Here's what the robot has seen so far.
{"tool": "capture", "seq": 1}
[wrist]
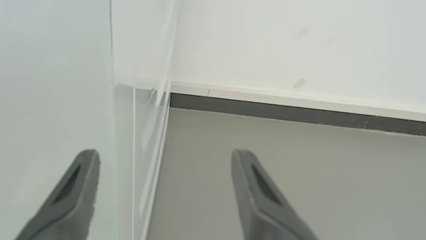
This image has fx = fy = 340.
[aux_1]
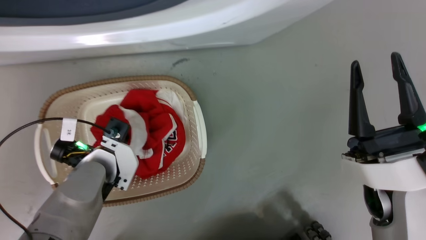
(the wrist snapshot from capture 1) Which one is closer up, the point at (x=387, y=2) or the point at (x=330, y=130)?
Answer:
The point at (x=387, y=2).
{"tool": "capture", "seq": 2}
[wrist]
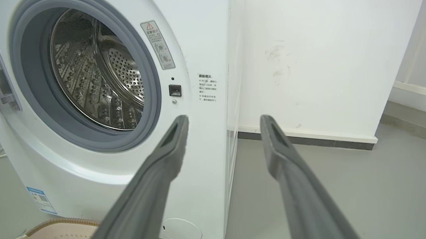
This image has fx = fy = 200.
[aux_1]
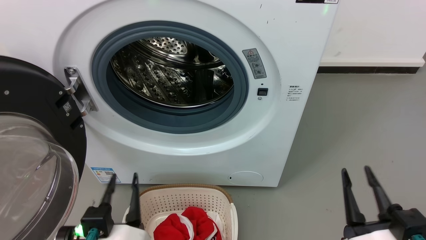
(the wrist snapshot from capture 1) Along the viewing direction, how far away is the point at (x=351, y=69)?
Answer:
About 82.5 cm.
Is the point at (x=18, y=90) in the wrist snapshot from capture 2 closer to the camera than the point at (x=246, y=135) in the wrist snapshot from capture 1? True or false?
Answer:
True.
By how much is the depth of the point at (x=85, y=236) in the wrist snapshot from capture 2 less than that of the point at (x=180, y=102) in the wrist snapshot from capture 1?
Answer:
38.4 cm.
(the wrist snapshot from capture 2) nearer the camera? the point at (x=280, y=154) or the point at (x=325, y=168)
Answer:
The point at (x=280, y=154).
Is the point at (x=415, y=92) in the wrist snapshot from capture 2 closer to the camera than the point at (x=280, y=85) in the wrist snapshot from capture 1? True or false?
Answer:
False.
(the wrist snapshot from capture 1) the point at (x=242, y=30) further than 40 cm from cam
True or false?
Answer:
True.
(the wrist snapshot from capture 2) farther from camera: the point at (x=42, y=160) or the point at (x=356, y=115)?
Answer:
The point at (x=356, y=115).
